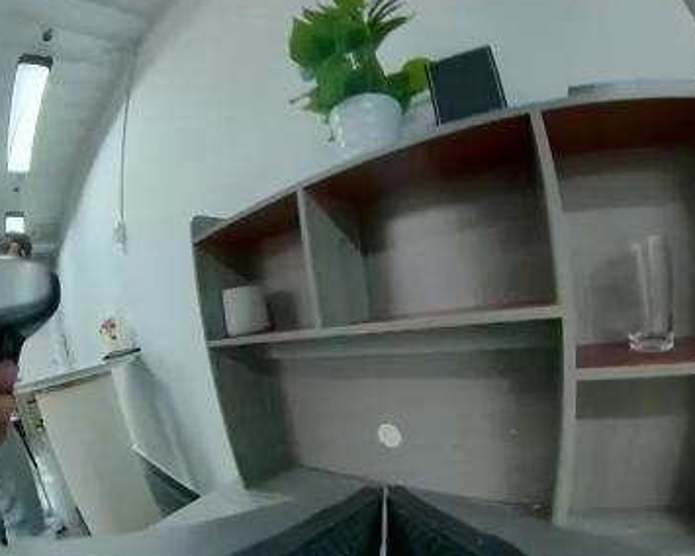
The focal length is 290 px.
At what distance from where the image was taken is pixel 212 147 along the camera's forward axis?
0.819 meters

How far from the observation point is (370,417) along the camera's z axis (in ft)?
1.704

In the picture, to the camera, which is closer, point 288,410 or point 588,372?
point 588,372

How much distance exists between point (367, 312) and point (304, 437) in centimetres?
35.6

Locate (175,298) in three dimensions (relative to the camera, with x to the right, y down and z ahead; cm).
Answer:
(-59.6, 5.1, 97.2)

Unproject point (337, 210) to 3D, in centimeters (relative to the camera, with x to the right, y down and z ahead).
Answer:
(-1.7, -11.0, 48.7)

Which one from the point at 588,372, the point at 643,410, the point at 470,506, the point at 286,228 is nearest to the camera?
the point at 588,372

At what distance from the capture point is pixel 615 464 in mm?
266

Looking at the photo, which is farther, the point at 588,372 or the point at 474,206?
the point at 474,206

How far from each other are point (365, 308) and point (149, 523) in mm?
1197

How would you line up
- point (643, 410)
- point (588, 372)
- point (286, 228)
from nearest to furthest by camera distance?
point (588, 372), point (643, 410), point (286, 228)

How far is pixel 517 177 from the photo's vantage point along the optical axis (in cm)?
38.0

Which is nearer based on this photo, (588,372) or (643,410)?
(588,372)

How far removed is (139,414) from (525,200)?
6.302 ft

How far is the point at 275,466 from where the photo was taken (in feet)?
1.995

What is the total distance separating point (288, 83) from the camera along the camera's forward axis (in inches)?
25.29

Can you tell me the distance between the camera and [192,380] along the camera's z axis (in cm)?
93.5

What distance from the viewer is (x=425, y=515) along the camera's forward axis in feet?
0.234

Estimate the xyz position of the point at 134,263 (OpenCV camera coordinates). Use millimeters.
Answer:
(-956, -101, 1226)

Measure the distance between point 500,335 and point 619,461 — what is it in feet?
0.899

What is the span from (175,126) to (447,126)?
106.0 centimetres

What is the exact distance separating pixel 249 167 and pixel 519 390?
737 mm

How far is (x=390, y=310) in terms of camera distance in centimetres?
49.8
